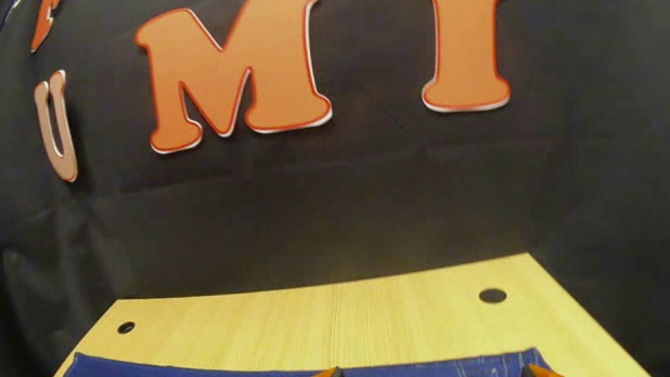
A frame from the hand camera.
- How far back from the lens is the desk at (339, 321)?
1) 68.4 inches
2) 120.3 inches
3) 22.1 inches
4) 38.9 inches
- 3)
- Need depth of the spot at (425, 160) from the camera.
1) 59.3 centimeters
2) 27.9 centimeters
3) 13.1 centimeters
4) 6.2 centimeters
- 1)
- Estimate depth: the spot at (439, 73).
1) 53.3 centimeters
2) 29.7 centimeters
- 1)
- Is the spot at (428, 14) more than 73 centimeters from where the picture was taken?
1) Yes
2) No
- 2)
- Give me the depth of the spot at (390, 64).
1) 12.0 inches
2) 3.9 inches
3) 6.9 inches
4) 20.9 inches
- 4)
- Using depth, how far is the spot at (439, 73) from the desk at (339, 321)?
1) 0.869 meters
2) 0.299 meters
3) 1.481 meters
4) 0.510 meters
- 4)
